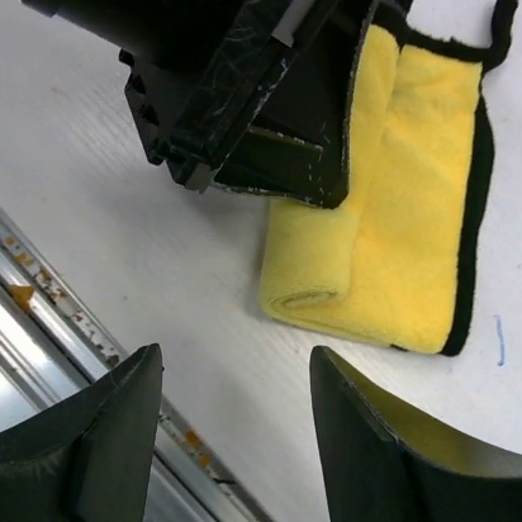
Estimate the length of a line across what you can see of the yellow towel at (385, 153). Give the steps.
Actual span ≈ 14.4 cm
Endpoints: (359, 340), (403, 34)
Apparent span = √((403 - 359)² + (340 - 34)²) = 309 px
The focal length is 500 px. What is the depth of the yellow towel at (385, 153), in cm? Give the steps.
Distance from the camera = focal length · actual span / apparent span = 500 · 14.4 / 309 = 23.3 cm
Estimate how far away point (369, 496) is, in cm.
8.6
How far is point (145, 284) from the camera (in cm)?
22.3
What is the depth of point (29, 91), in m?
0.231
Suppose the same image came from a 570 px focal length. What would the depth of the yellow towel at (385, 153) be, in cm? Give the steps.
Distance from the camera = focal length · actual span / apparent span = 570 · 14.4 / 309 = 26.6 cm
